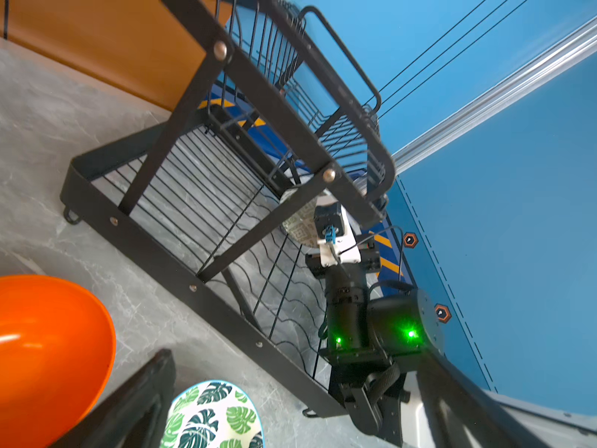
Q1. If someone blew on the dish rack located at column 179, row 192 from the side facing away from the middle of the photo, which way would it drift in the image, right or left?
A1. right

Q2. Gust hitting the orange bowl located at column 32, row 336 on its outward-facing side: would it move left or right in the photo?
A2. right

